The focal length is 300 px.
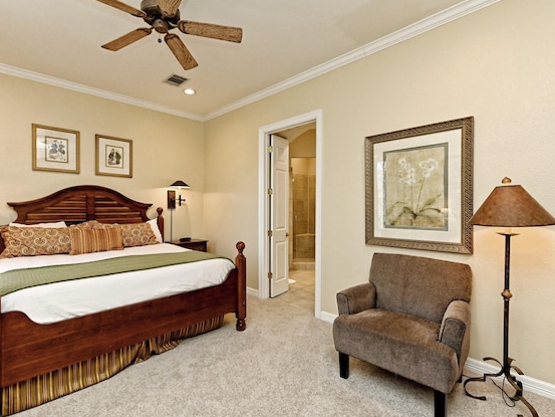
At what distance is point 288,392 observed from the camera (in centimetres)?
210

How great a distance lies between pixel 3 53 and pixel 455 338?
4.81 meters

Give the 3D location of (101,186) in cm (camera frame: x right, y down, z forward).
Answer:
(-249, -31, 406)

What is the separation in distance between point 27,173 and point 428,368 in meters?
4.52

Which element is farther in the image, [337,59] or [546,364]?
[337,59]

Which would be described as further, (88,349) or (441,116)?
(441,116)

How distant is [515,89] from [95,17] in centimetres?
340

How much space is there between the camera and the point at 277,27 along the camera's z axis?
2.71 m

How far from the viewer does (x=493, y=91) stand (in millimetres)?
2404

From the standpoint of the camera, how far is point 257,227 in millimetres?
4311

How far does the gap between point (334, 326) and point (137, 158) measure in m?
3.74

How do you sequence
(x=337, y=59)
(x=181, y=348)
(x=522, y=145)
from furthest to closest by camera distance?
(x=337, y=59)
(x=181, y=348)
(x=522, y=145)

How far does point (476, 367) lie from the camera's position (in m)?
2.46

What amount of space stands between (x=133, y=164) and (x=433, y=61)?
156 inches

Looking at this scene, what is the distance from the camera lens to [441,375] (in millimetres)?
1800

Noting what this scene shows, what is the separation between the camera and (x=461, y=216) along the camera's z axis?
253 centimetres

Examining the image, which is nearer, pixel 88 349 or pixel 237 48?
pixel 88 349

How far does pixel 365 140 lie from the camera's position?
312 cm

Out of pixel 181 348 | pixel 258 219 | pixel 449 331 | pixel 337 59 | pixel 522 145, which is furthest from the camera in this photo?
pixel 258 219

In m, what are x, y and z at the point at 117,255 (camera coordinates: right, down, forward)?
(-1.72, 0.51, 3.09)

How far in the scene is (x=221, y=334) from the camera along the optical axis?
3.02m

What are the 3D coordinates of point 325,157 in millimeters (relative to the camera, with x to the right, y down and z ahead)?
(543, -585, 3470)

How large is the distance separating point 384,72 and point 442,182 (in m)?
1.21
